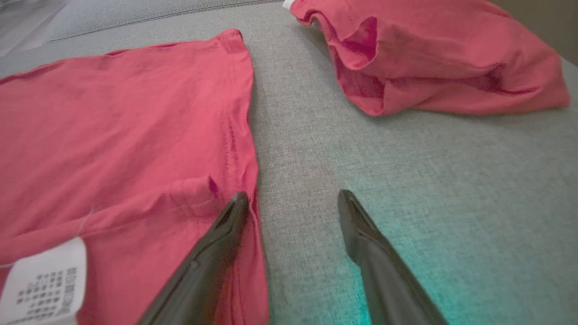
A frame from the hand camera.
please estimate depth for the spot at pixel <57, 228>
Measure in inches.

3.5

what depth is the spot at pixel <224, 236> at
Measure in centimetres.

8.1

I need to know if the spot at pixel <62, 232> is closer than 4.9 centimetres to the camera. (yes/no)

no

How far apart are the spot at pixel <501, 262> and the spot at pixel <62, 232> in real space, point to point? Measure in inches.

7.2

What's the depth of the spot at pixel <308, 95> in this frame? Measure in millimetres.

143

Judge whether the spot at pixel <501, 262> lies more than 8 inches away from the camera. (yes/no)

no

